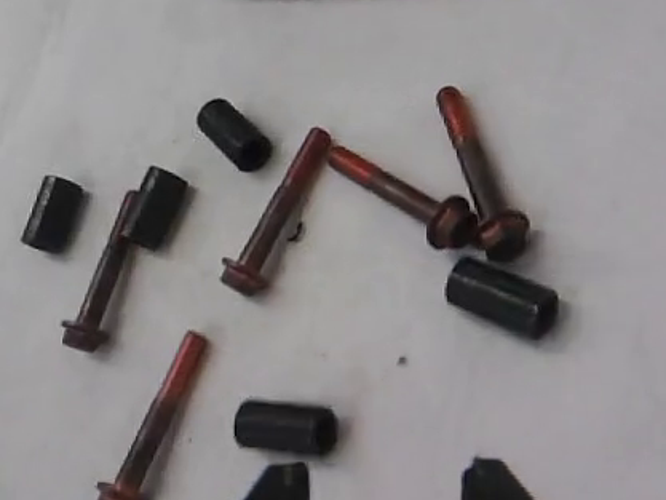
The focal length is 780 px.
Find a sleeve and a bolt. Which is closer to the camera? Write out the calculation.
Sleeve: at (286, 425), depth ≈ 28.7 cm
Bolt: at (150, 422), depth ≈ 32.2 cm
Depths: 28.7 < 32.2
Closer to the camera: sleeve
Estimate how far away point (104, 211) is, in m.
0.388
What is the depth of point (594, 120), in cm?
28.7
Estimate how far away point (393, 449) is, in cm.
28.2
